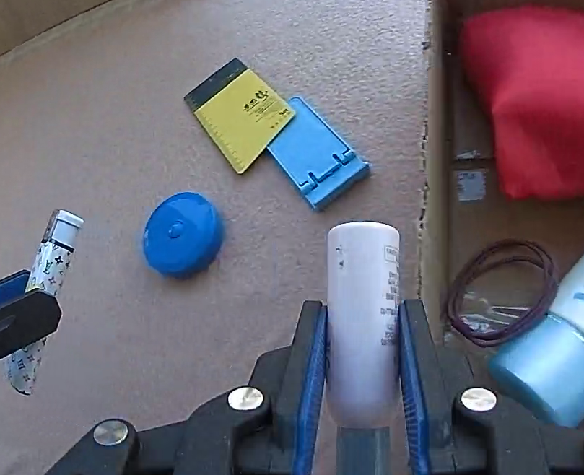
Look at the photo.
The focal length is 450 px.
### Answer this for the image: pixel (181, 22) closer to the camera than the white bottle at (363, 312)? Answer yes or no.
no

